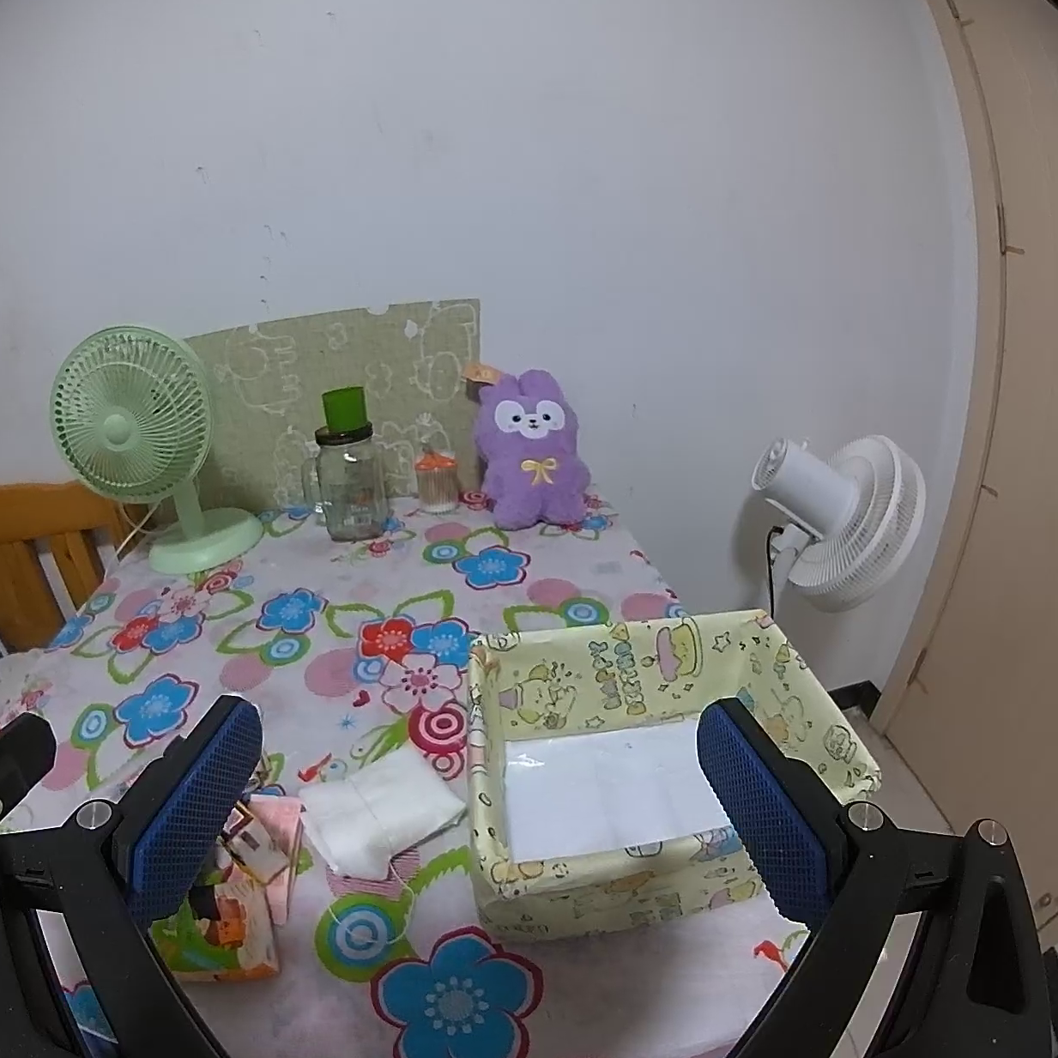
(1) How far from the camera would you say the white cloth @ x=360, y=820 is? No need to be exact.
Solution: 27 centimetres
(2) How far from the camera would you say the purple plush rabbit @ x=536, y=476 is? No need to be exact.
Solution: 64 centimetres
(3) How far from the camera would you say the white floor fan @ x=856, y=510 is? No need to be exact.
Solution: 62 centimetres
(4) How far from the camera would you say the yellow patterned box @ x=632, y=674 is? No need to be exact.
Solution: 32 centimetres
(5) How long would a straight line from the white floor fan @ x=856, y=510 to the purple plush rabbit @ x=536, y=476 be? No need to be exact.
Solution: 47 centimetres
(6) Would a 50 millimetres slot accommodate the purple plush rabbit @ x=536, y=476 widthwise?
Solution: no
